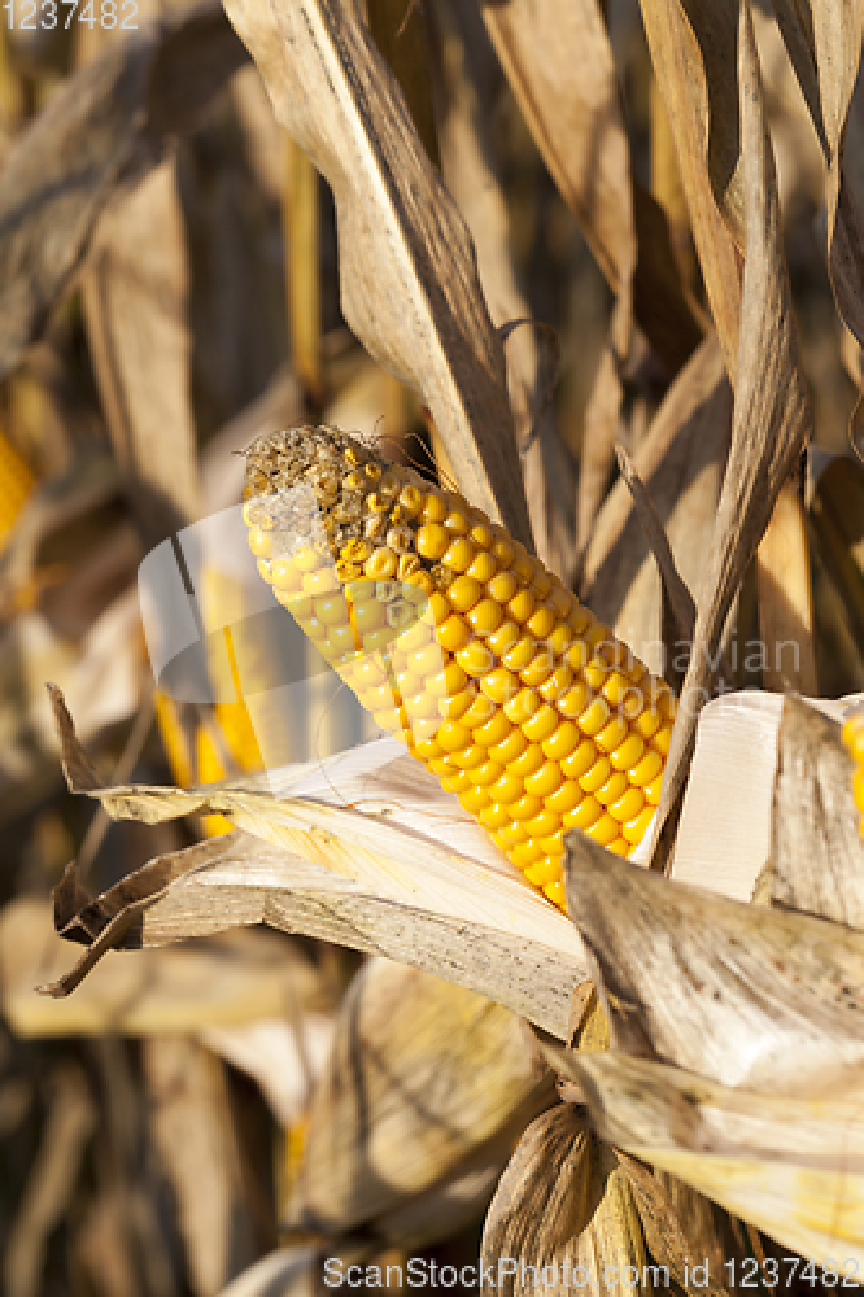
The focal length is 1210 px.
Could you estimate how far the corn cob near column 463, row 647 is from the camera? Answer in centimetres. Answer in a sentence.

The range from the camera to the corn cob near column 463, row 647 is 27.0 centimeters.

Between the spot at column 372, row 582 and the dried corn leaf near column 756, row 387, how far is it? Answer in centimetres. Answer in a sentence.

distance from the dried corn leaf near column 756, row 387 to the spot at column 372, row 582 is roughly 9.6 centimeters

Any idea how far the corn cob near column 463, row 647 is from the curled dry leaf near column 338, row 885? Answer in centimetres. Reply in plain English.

Straight-line distance, the corn cob near column 463, row 647 to the curled dry leaf near column 338, row 885: 8.3 centimeters.

